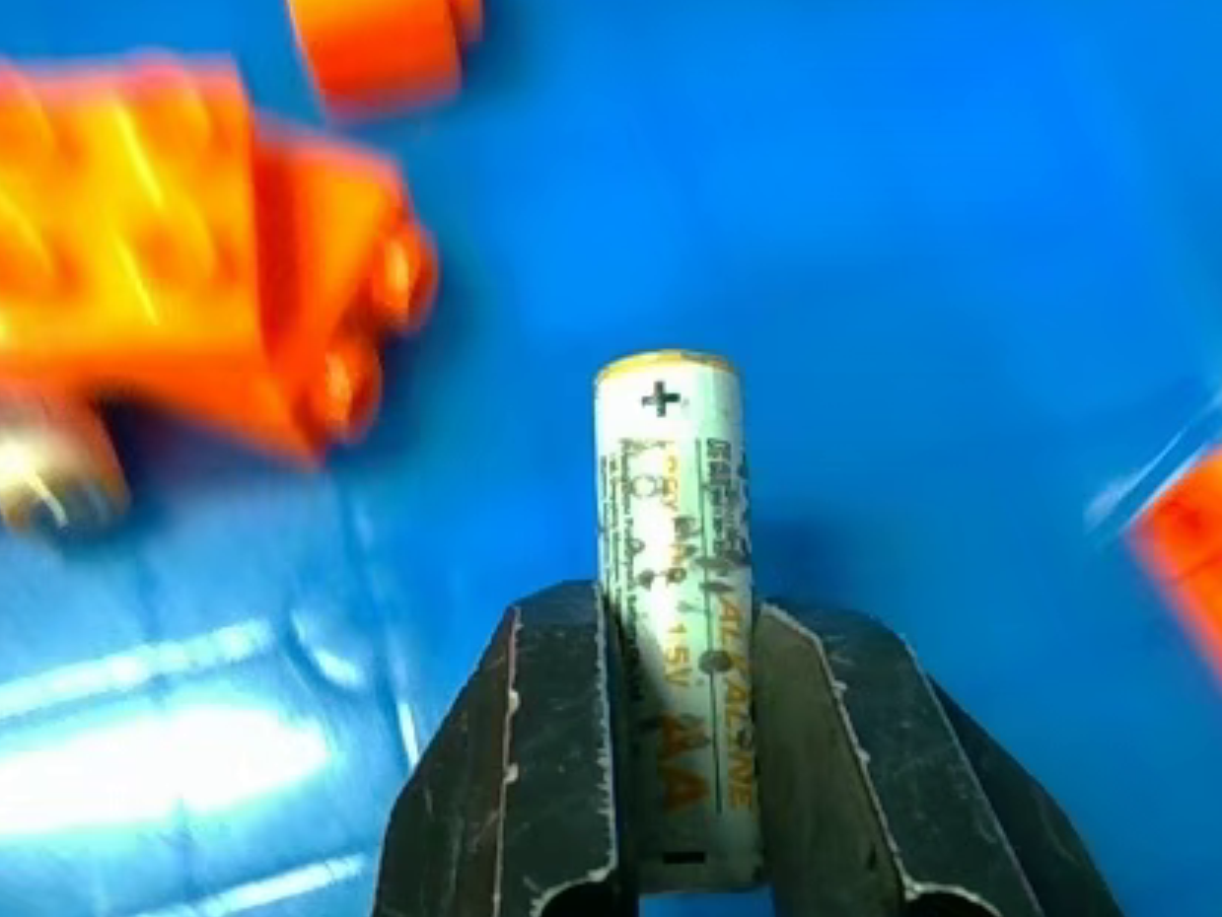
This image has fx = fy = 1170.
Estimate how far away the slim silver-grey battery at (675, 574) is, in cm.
11.1
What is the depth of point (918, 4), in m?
0.156
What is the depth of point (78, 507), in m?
0.127
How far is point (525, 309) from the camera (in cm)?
14.3
